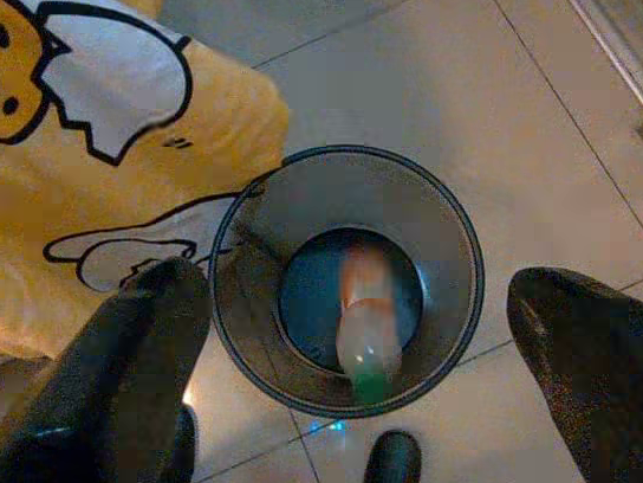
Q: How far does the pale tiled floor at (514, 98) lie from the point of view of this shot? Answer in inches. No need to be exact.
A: 29 inches
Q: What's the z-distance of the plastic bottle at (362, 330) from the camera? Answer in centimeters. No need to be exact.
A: 52 centimeters
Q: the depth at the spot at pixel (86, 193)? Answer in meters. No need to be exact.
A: 0.33 meters
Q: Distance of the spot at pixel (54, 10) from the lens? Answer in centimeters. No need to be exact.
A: 25 centimeters
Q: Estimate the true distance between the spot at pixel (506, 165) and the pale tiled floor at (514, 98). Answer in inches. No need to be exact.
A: 4 inches
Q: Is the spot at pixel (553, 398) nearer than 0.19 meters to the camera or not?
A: Yes
